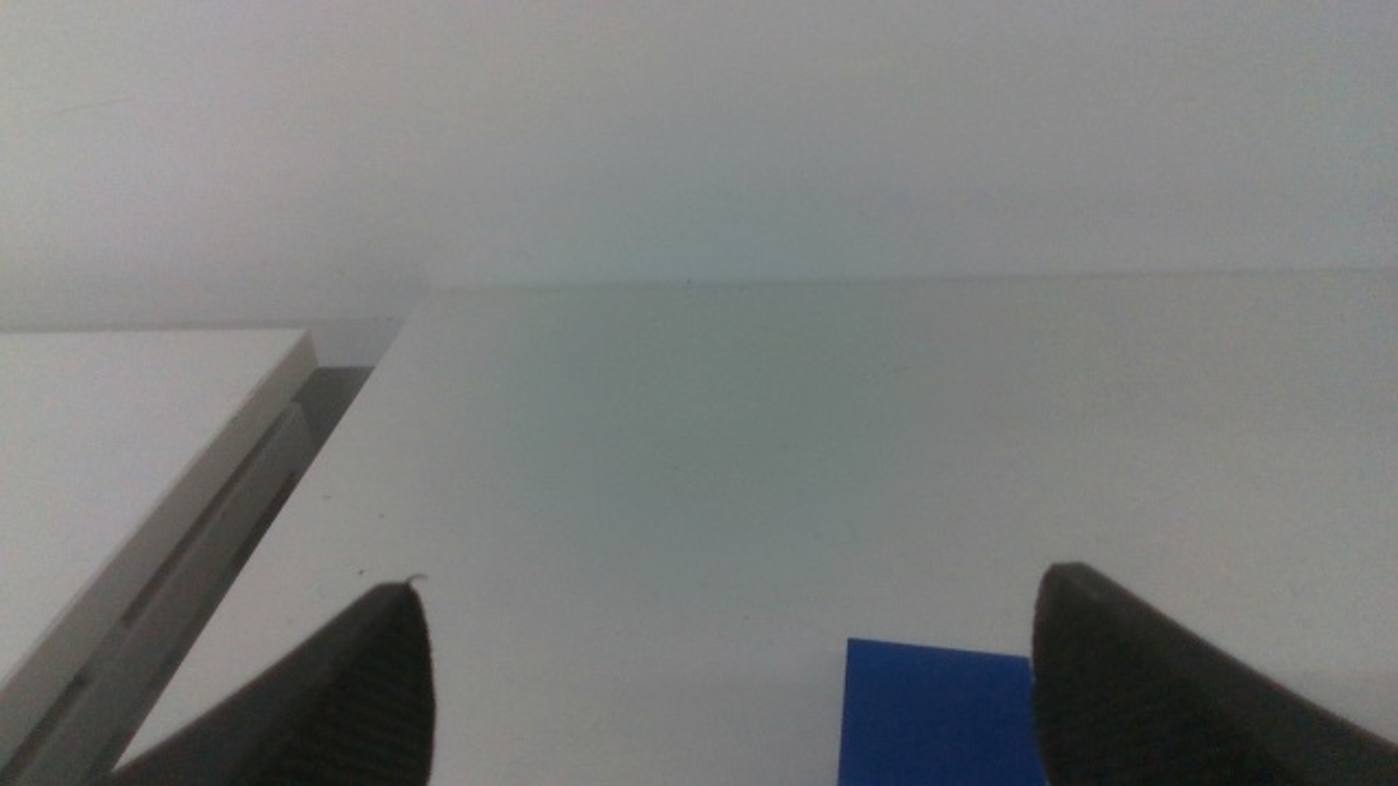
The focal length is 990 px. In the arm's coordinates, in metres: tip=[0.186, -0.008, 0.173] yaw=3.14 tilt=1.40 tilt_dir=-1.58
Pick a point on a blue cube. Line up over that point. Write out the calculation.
Blue cube: at (938, 715)
Spot straight below the gripper: below the image
Gap right in the image ≈ 0.062 m
Gap up in the image ≈ 0.097 m
Image right, in the arm's axes = (cos(yaw), sin(yaw)) = (cos(3.14), sin(3.14)) = (-1.000, 0.002)
Image up, in the arm's axes = (-sin(yaw), cos(yaw)) = (-0.002, -1.000)
Move = gap right × image right + gap up × image up = 0.062 × (-1.000, 0.002) + 0.097 × (-0.002, -1.000) = (-0.062, -0.097) m
Goal = tip + move = (0.186, -0.008) + (-0.062, -0.097) = (0.124, -0.105) m
Distance to move = √((-0.062)² + (-0.097)²) = 0.115 m
Already lined up (within 0.02 m)? 0.115 ≥ 0.02, so no
